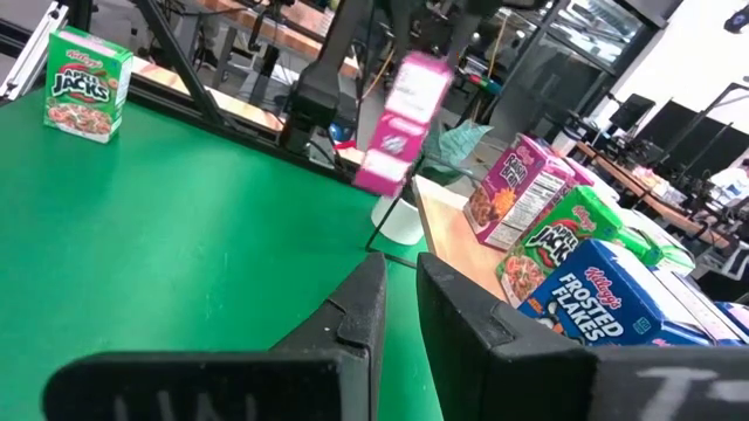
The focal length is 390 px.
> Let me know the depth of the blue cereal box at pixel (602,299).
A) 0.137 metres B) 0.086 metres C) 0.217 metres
C) 0.217 metres
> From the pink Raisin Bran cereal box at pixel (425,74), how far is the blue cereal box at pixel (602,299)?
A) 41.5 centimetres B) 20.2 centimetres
B) 20.2 centimetres
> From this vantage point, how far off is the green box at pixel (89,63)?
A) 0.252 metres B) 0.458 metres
B) 0.458 metres
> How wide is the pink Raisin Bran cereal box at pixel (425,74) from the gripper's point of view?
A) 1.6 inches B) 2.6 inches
A) 1.6 inches
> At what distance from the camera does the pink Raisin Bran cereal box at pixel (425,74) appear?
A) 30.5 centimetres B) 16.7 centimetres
A) 30.5 centimetres
